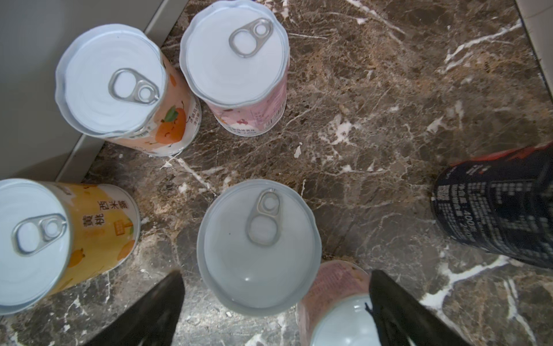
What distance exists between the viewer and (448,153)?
0.184m

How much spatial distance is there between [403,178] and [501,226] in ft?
0.224

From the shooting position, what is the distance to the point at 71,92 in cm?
12.9

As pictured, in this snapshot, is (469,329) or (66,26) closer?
(66,26)

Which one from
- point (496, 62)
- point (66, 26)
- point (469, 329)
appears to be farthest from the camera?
point (496, 62)

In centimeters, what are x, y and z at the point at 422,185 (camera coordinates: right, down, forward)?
(13.7, 1.2, 18.1)

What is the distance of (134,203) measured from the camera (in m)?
0.180

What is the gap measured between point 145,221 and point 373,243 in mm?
210

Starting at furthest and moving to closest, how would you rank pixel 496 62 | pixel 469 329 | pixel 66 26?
1. pixel 496 62
2. pixel 469 329
3. pixel 66 26

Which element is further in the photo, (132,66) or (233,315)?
(233,315)

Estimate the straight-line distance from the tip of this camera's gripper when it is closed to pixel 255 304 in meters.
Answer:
0.027

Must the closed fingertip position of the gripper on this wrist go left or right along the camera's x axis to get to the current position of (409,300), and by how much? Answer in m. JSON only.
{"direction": "right", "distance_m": 0.050}

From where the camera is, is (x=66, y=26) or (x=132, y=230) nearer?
(x=66, y=26)

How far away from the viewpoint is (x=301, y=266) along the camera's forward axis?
11.3 cm

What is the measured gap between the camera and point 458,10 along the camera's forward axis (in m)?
0.201

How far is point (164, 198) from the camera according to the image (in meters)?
0.182

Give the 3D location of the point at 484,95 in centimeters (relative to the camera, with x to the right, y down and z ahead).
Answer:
(20.5, -7.0, 19.0)

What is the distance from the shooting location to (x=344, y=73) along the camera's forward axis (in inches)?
7.64

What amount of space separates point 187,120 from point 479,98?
278mm

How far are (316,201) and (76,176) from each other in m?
0.223

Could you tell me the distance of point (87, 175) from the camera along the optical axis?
0.607ft

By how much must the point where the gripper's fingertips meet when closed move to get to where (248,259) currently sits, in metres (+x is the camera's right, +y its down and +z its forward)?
(-0.015, -0.002, 0.019)

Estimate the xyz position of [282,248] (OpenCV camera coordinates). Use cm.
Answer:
(0.4, 4.3, 11.5)

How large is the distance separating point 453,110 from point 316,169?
0.477ft

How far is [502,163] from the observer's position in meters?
0.133

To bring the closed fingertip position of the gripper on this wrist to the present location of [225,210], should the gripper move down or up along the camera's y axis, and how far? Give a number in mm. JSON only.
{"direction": "up", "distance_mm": 28}

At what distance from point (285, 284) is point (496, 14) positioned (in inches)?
12.59
